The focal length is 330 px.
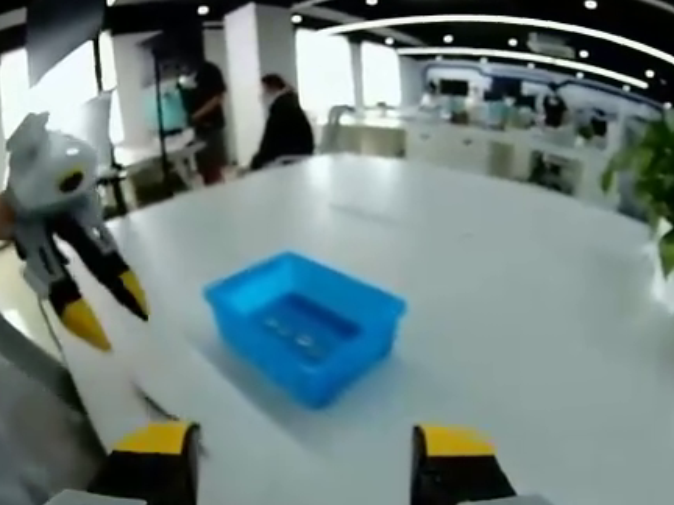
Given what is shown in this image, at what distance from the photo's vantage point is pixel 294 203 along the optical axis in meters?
0.744

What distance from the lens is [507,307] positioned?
0.374m

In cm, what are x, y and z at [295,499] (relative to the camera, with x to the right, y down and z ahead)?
(-2.3, 16.8, 17.7)

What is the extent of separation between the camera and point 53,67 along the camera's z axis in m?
0.597

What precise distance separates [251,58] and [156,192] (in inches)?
76.00

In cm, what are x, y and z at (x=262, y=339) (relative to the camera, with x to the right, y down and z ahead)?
(-6.0, 7.2, 26.1)

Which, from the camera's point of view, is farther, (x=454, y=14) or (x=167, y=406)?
(x=454, y=14)

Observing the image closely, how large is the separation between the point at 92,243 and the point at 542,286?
54.8 cm

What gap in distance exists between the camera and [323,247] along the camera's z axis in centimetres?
53.1

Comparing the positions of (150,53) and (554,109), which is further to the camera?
(554,109)

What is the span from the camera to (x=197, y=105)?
2.135 meters

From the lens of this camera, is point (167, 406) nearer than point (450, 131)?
Yes

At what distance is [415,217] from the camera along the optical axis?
65.2cm

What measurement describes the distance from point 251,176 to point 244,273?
72.3 centimetres

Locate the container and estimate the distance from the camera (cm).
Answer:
(308, 320), 35.8 cm

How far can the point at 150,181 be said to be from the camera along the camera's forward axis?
2.436 m

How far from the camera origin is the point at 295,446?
21.8cm

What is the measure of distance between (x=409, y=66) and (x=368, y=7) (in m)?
1.673
